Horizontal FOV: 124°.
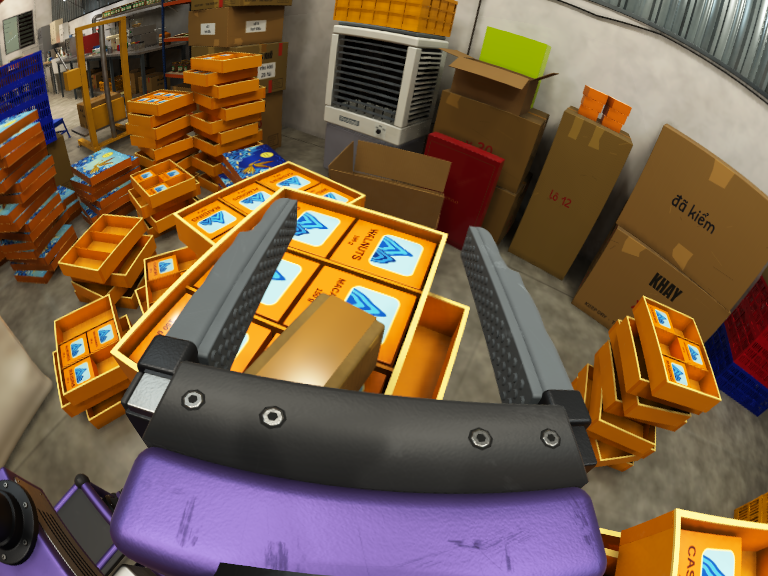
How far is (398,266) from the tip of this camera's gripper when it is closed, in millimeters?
317

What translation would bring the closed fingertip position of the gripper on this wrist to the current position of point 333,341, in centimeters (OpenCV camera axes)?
(-4.1, 7.3, 12.3)

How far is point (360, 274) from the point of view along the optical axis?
460 mm

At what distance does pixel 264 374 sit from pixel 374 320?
107 mm

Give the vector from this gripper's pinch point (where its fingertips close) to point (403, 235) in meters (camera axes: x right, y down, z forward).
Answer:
(0.031, -0.052, 0.372)

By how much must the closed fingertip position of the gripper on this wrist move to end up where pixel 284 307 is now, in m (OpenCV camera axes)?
(-0.114, 0.051, 0.233)

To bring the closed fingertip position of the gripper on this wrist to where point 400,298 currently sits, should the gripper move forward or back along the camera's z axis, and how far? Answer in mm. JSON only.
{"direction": "forward", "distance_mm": 273}

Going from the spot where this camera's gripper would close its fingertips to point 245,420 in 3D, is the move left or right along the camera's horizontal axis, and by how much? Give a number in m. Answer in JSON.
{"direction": "left", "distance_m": 0.022}

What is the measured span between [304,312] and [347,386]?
0.076 m

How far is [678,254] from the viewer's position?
52.34 inches

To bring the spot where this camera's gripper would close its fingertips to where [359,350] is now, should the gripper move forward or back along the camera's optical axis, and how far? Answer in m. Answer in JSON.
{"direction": "forward", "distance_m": 0.121}

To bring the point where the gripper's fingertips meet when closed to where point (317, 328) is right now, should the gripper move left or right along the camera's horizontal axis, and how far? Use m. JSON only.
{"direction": "left", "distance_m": 0.055}

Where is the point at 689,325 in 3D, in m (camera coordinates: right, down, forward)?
(1.182, 0.145, 1.008)

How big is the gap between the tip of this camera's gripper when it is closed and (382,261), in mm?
319

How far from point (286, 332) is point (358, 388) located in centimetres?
8.9

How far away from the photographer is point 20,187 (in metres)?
1.019

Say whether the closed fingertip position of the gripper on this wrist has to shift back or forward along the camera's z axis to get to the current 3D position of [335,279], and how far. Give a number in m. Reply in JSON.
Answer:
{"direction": "forward", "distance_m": 0.280}

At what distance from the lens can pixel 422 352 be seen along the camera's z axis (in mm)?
548

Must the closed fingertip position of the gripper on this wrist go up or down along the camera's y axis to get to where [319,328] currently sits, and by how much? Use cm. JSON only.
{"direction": "down", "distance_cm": 6.3}

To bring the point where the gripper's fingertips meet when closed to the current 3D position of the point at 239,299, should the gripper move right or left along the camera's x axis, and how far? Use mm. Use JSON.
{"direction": "left", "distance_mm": 41}
